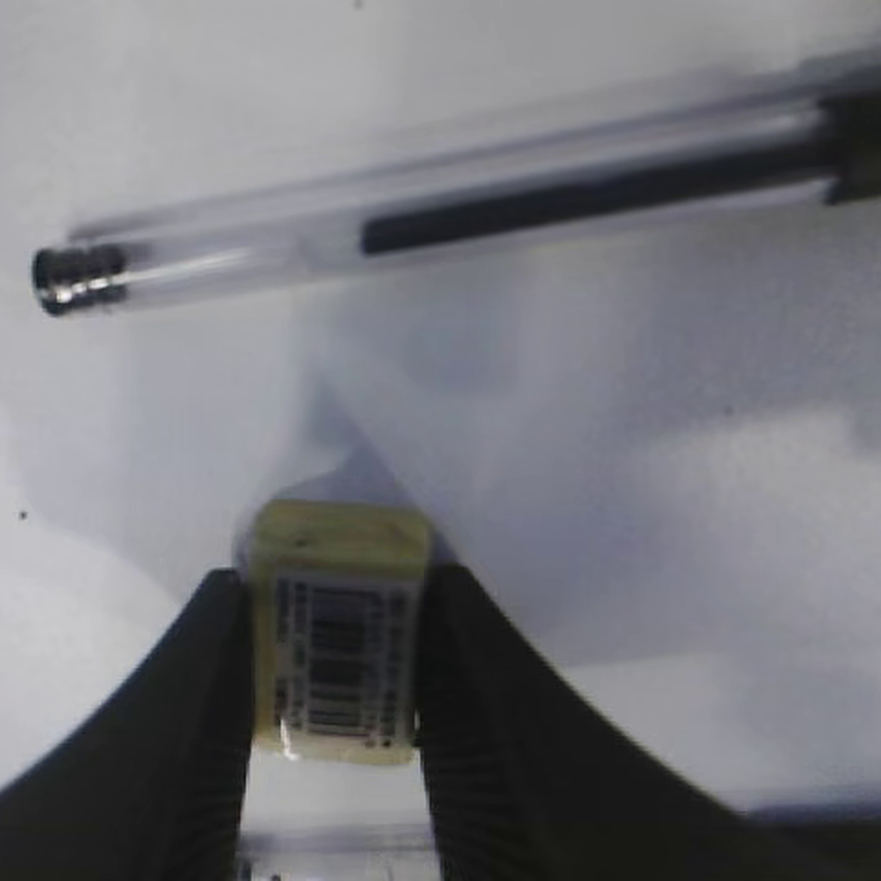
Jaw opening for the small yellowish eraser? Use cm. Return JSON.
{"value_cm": 2.0}
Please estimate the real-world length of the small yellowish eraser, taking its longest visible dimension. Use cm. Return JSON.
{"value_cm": 3.2}
